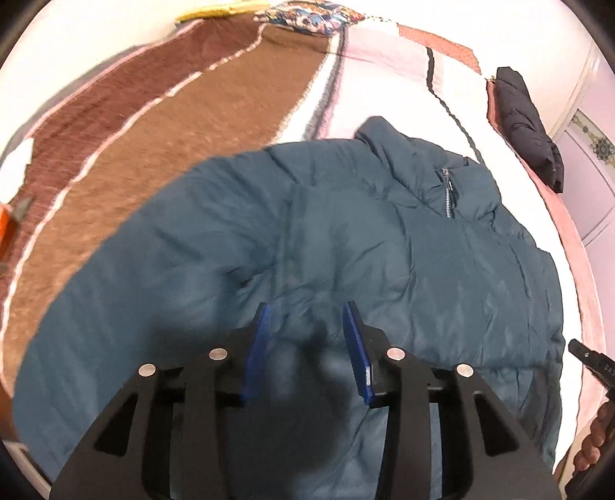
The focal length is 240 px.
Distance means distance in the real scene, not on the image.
Going straight from point (x=359, y=430) to point (x=474, y=89) covers 119.5 centimetres.
Looking through the camera, point (x=152, y=126) is about 28.3 centimetres away.
The depth of point (x=350, y=153) is 24.7 centimetres.
Relative to the camera, point (x=281, y=353) sits at a depth of 14.2 centimetres.
As the crow flies, point (x=152, y=126) to point (x=361, y=444) is 45.7 centimetres.
